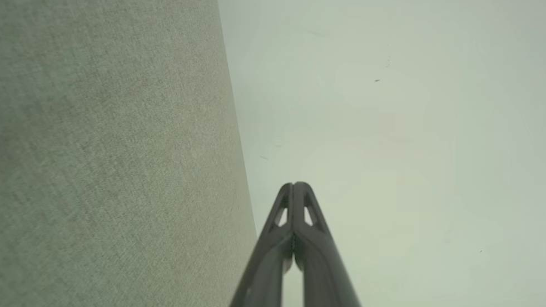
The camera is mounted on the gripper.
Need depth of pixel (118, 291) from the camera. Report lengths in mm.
176mm or so.

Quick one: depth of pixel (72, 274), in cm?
Around 14.5cm.

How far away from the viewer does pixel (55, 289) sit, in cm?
Roughly 13.6cm from the viewpoint.

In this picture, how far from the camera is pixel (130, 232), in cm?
Approximately 19.2cm.

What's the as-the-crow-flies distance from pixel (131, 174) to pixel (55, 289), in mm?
Close to 84mm.

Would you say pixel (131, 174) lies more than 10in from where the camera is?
No

